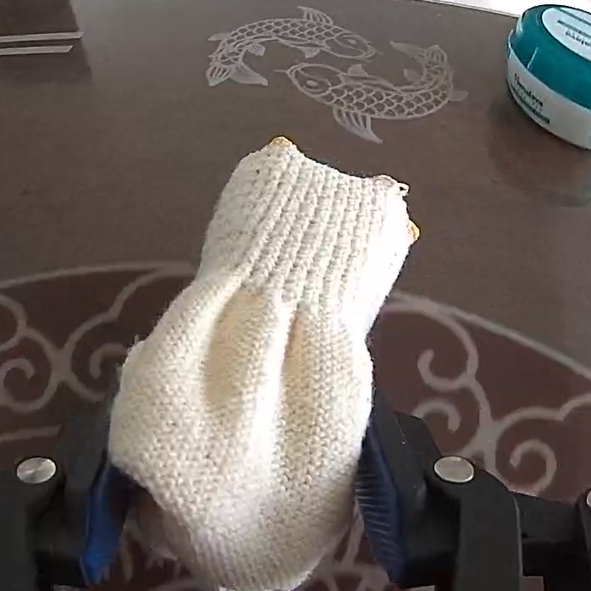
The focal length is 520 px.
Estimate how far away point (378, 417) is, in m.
0.090
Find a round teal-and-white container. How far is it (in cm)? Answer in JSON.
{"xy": [581, 78], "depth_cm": 15.6}
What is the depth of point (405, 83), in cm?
20.0
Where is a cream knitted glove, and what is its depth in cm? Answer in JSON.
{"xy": [242, 403], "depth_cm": 7.8}
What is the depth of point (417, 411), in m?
0.118
